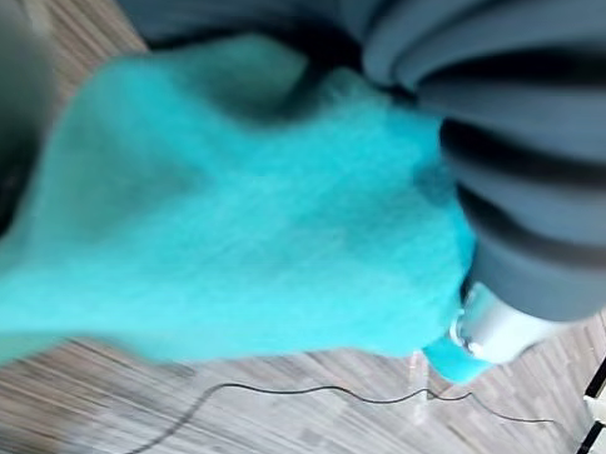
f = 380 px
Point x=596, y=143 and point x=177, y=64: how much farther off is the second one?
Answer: 1.1 inches
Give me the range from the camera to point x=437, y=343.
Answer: 3.8 inches
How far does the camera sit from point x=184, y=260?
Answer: 3.4 inches
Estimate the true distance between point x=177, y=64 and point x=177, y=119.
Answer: 0.4 inches
